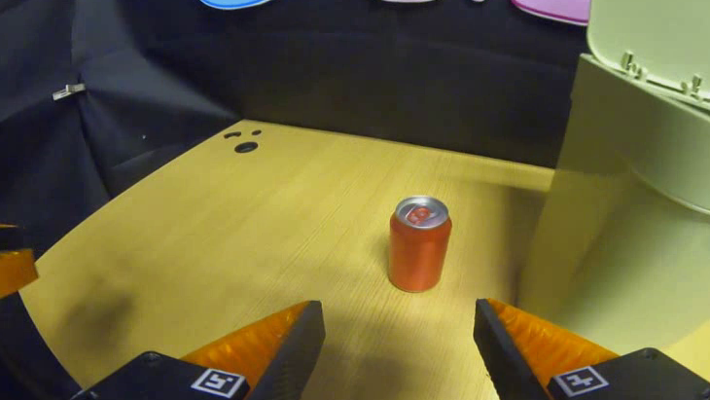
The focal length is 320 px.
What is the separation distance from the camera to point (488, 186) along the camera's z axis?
513 mm

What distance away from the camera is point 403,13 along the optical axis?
15.27 inches

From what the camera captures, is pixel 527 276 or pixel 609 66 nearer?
pixel 609 66

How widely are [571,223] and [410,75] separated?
1.310 ft

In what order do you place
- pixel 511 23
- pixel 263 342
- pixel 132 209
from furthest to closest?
pixel 132 209, pixel 511 23, pixel 263 342

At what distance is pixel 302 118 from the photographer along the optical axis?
68.9 centimetres

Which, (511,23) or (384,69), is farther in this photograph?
(384,69)

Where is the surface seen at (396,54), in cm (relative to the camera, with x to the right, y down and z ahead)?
(6.3, -27.0, 46.1)

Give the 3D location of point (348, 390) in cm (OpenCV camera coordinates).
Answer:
(-1.4, 21.0, 25.0)

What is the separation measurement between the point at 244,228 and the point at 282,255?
92 millimetres

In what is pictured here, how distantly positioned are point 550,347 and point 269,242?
393 mm

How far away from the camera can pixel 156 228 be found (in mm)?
443

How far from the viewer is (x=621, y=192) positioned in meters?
0.121

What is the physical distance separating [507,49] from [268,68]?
461 millimetres

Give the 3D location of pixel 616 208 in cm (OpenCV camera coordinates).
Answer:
(14.1, 0.9, 12.6)

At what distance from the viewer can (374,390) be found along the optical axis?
9.79 inches

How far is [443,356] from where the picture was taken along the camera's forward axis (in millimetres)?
273

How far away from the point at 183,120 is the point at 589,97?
0.897 meters

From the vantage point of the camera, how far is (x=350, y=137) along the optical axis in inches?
27.32

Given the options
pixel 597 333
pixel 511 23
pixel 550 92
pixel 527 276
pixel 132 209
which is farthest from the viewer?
pixel 132 209

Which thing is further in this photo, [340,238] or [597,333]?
[340,238]

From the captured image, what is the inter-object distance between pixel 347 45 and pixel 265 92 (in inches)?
10.32

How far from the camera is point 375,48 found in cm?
46.3
